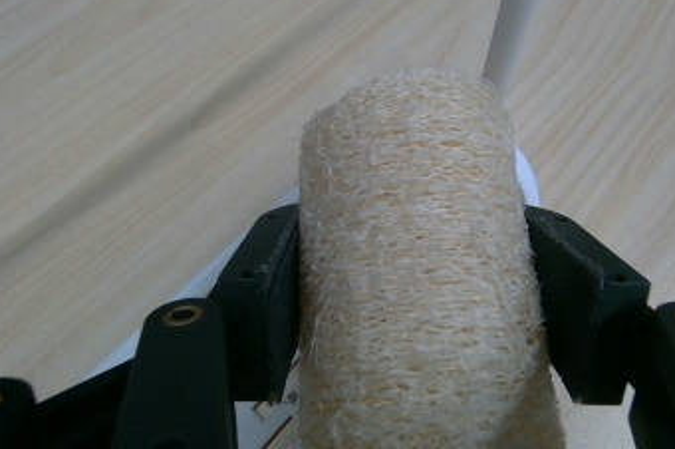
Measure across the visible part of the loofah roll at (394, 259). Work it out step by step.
Physical size ≈ 3.8 cm
Edges: (302, 259), (529, 259)
Size in the image = 529 - 302 = 227 px
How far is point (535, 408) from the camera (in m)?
0.061
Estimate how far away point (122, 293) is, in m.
0.134
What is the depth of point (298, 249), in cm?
8.2
